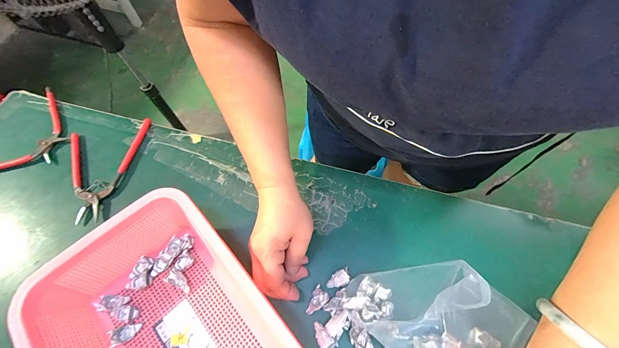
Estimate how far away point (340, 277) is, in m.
0.331
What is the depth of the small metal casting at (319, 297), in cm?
32.7
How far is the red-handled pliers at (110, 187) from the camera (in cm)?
41.0
